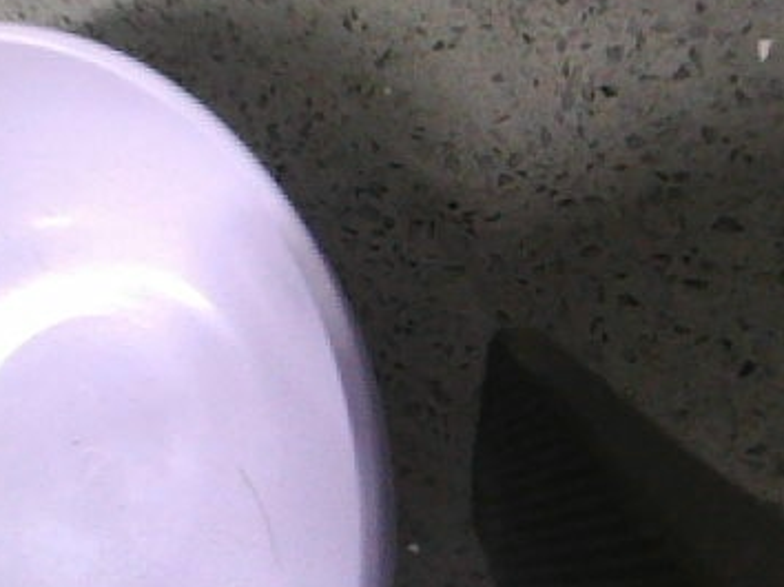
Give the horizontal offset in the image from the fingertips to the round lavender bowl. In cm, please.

left 0.8 centimeters

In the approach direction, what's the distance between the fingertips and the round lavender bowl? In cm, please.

3.5 centimeters

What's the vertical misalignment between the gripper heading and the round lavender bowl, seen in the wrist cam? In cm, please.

down 4.7 centimeters

